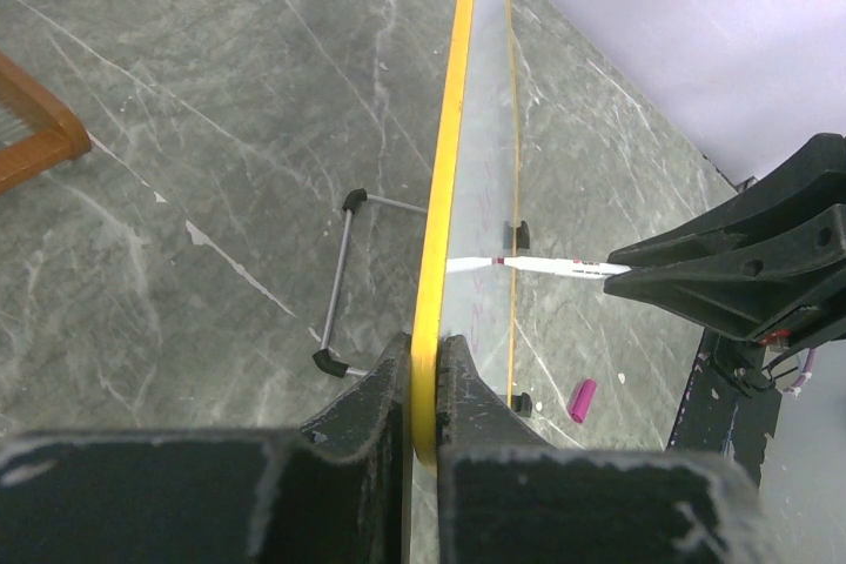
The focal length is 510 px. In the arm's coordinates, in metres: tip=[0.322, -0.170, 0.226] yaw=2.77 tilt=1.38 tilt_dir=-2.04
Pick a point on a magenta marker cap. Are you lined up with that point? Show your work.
Magenta marker cap: pixel (588, 387)
Going straight down, the gripper lands at: (294, 451)
Error right in the picture ~ 0.250 m
Error up in the picture ~ 0.076 m
Picture right, in the arm's axes = (cos(yaw), sin(yaw)) = (cos(2.77), sin(2.77)) = (-0.932, 0.363)
Picture up, in the arm's axes = (-sin(yaw), cos(yaw)) = (-0.363, -0.932)
Move = error right * picture right + error up * picture up = 0.250 * (-0.932, 0.363) + 0.076 * (-0.363, -0.932) = (-0.261, 0.020) m
Target = tip + move = (0.322, -0.170) + (-0.261, 0.020) = (0.061, -0.150) m
Length of the move = sqrt((-0.261)**2 + 0.020**2) = 0.262 m
Lined up (within 0.02 m)? 0.262 >= 0.02, so no
